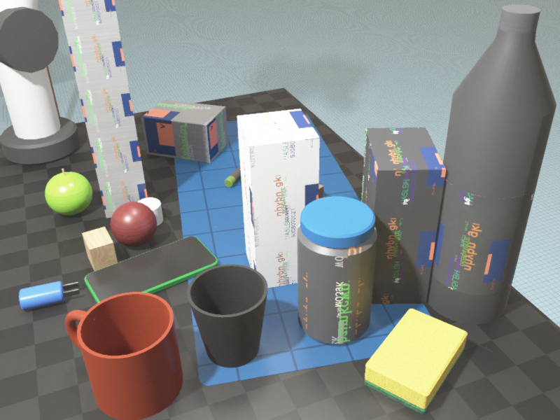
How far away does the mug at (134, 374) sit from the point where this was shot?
0.491 meters

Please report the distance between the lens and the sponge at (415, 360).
0.537 meters

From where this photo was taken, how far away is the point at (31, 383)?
0.559 meters

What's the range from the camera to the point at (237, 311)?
0.600 meters

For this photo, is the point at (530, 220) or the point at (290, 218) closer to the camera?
the point at (290, 218)

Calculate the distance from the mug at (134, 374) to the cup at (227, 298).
0.133 meters

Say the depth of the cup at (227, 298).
0.594 meters

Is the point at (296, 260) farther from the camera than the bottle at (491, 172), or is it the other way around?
the point at (296, 260)

